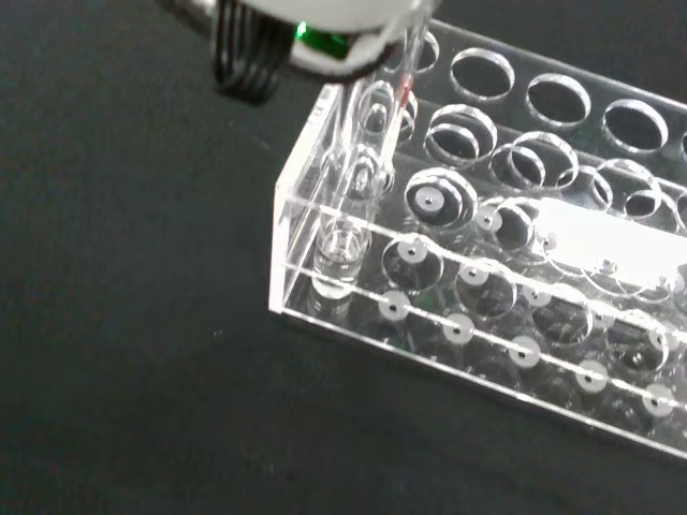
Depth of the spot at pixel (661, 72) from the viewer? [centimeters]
31.5 centimeters
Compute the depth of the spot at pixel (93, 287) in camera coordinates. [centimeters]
22.7 centimeters
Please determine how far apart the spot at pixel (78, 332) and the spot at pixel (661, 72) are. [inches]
11.0 inches
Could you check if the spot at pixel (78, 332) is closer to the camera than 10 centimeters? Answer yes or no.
no
